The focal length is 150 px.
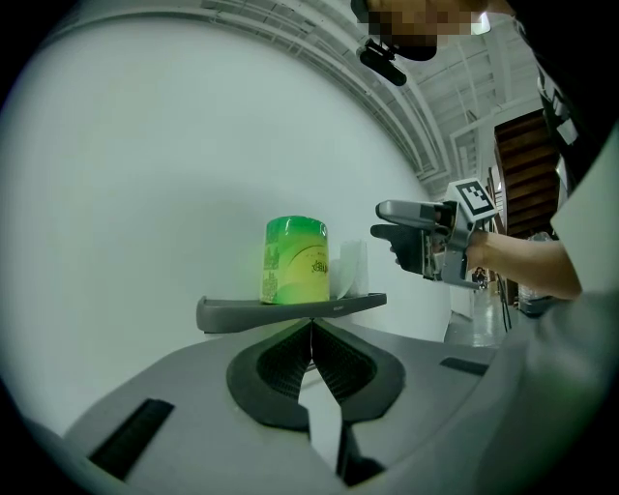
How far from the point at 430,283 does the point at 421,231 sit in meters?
1.006

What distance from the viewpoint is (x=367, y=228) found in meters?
0.434

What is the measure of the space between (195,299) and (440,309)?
170.8cm

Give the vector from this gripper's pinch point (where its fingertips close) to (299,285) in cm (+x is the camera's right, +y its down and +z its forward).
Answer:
(-2.0, -1.2, 4.3)

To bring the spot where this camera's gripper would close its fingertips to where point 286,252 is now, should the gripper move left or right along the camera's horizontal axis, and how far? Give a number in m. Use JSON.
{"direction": "left", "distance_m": 0.035}

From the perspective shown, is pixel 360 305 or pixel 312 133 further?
pixel 312 133

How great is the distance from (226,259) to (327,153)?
16.19 inches

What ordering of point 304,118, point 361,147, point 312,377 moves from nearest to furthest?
1. point 312,377
2. point 304,118
3. point 361,147

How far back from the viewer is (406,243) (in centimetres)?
23.6

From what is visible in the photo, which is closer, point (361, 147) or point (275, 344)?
point (275, 344)

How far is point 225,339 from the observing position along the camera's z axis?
0.217ft

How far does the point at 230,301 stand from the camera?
0.569 ft

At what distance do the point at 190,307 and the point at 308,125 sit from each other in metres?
0.543

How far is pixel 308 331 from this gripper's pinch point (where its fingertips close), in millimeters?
18

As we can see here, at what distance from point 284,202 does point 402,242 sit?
23.2cm

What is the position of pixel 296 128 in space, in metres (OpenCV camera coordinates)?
(-0.040, -0.339, 0.346)

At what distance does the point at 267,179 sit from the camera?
25.7 cm

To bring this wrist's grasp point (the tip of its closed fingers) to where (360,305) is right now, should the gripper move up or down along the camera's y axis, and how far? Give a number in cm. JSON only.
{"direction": "down", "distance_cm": 2.9}

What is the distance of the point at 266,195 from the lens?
249mm

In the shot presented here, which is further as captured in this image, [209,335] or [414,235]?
[414,235]

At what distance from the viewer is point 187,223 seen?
0.538 feet

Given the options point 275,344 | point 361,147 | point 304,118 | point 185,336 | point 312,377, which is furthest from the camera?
point 361,147

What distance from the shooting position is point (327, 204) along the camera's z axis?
13.49 inches

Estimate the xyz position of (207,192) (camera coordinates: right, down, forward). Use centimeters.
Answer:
(-15.6, -8.3, 18.7)

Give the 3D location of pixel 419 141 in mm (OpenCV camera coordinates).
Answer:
(1308, -1273, 1284)

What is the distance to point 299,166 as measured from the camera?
31.5cm

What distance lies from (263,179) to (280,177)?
0.040 m
